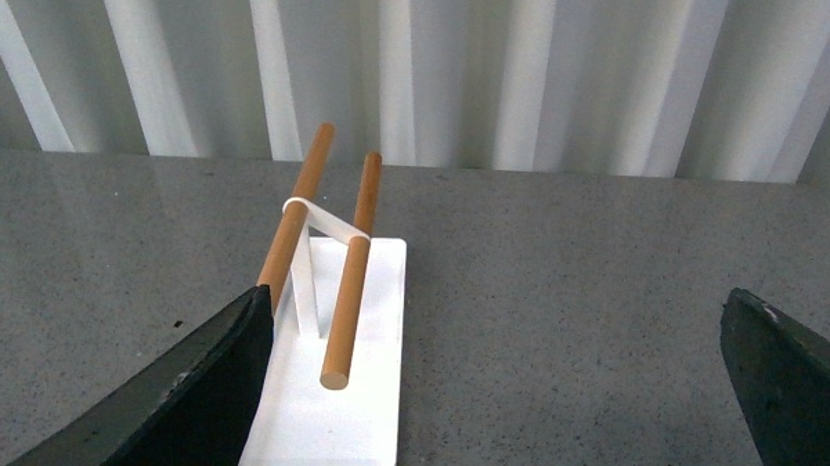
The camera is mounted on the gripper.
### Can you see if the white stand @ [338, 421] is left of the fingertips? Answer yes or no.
Yes

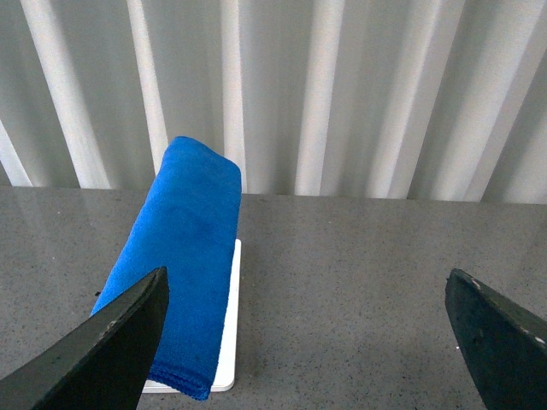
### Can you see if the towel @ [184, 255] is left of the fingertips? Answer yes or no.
Yes

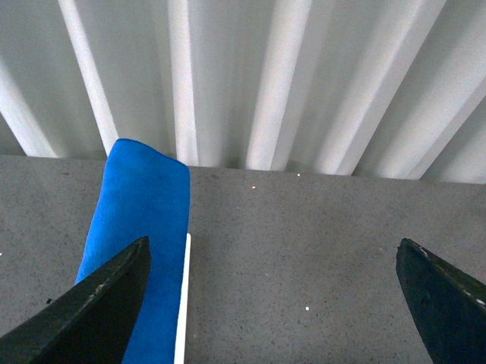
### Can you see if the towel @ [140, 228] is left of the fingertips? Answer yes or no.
Yes

